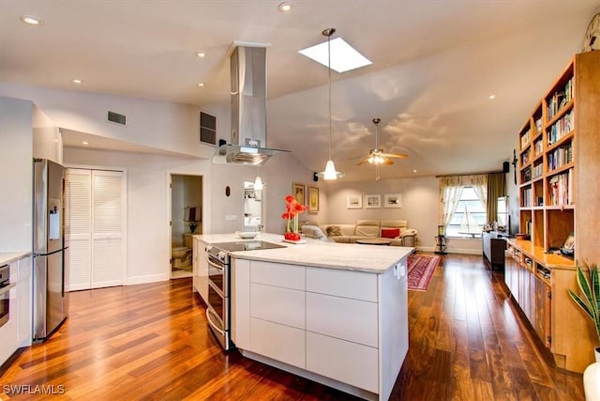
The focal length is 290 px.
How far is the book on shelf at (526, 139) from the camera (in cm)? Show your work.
Endpoints: (529, 130), (521, 149)
Physical size ≈ 30.1 cm
Size in the image = √((529 − 521)² + (149 − 130)²) = 21 px
Depth = focal length × physical size / size in the image = 290 × 30.1 / 21 = 415.7 cm
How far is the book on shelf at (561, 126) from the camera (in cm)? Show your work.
Endpoints: (572, 111), (548, 144)
Physical size ≈ 37.3 cm
Size in the image = √((572 − 548)² + (144 − 111)²) = 41 px
Depth = focal length × physical size / size in the image = 290 × 37.3 / 41 = 263.8 cm
